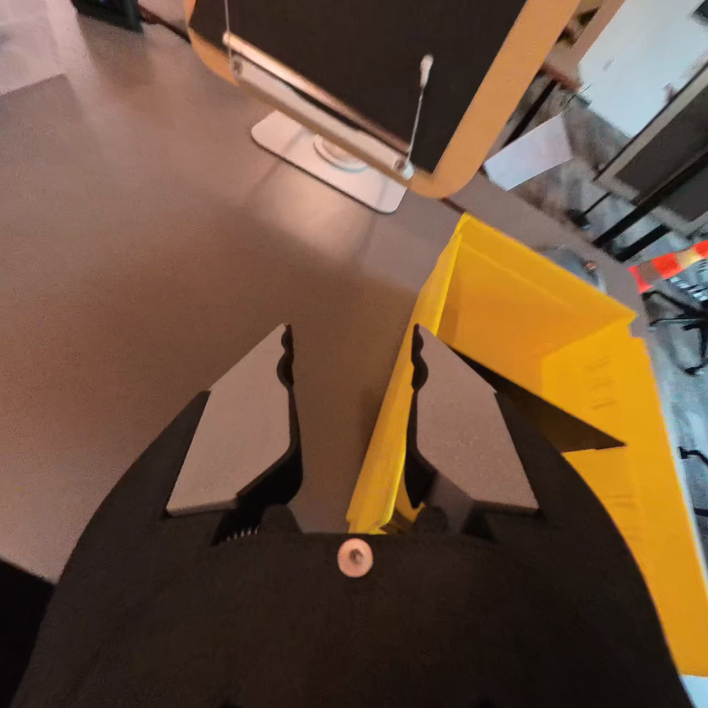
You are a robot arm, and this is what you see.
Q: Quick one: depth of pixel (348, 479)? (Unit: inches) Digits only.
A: 9.5
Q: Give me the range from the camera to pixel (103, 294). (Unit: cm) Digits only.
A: 24.5
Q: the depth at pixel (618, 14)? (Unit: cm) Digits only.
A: 413.4
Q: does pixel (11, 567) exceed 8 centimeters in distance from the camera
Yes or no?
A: yes
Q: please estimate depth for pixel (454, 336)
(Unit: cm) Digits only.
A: 35.4
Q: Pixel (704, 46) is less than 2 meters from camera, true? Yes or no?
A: no
